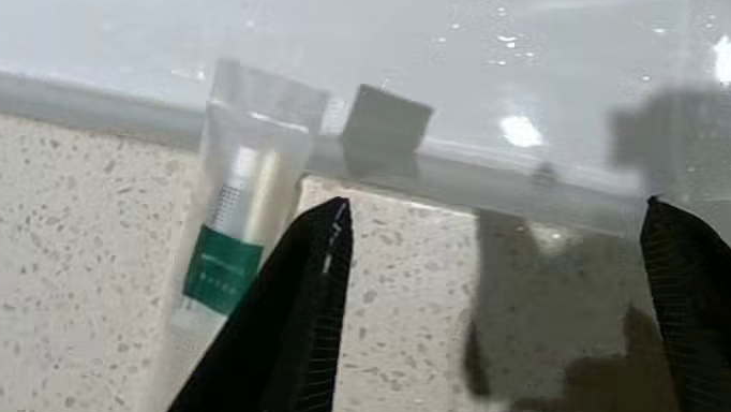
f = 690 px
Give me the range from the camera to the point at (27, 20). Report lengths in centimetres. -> about 44.4cm
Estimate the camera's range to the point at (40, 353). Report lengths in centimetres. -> about 29.8cm
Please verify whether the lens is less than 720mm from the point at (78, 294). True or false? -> true
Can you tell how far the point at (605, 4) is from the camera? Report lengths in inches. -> about 14.5in
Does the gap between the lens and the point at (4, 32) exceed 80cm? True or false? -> false
